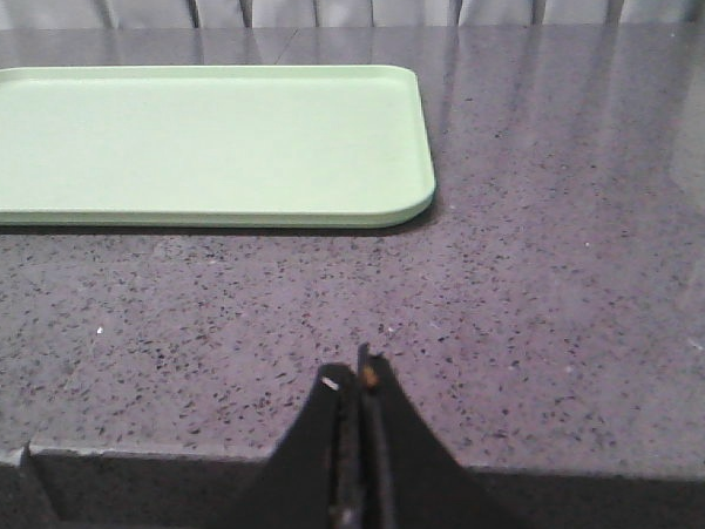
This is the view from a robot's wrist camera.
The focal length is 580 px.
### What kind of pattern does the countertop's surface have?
It has a speckled, granite-like pattern with small light and dark flecks.

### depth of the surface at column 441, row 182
33.4 centimeters

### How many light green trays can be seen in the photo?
Just one

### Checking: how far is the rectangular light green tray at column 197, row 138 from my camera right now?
38.3 centimeters

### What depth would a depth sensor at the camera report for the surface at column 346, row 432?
8.9 centimeters

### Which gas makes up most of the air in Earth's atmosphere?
Nitrogen

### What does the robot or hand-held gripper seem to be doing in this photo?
The gripper seems to be poised over a counter near a tray, holding nothing obvious, though the exact task isn't clear.

